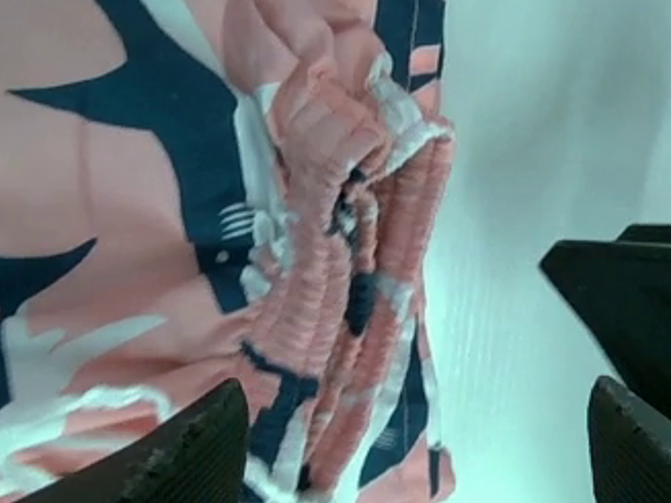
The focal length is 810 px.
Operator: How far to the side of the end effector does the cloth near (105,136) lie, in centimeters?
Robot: 8.8 to the left
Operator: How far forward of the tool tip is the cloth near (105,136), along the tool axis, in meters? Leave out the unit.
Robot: 0.100
